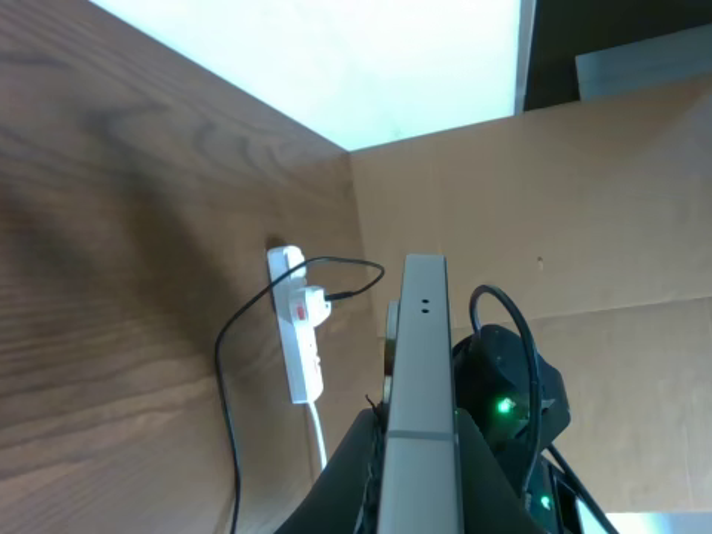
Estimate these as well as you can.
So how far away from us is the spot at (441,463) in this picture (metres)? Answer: I'd say 0.071 metres.
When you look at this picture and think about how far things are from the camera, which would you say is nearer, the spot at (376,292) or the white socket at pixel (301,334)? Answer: The white socket at pixel (301,334) is closer to the camera.
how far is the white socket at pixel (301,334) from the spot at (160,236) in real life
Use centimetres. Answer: 24.0 centimetres or so.
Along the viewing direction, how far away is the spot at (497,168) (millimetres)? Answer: Estimated at 945 millimetres.
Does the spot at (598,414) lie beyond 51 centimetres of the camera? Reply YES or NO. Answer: YES
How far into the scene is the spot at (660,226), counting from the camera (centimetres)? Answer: The depth is 84.6 centimetres.
